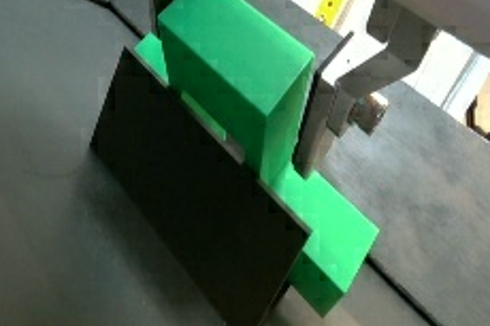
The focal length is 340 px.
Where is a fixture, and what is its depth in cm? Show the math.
Location: (199, 205)
Edge pixels: (153, 225), (228, 158)
Apparent span = sqrt((228 - 153)**2 + (225 - 158)**2) = 101 px
Real span ~ 4.9 cm
Distance = focal length * real span / apparent span = 340 * 4.9 / 101 = 16.5 cm
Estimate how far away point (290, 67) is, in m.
0.13
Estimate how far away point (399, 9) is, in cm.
8.4
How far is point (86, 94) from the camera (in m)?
0.24
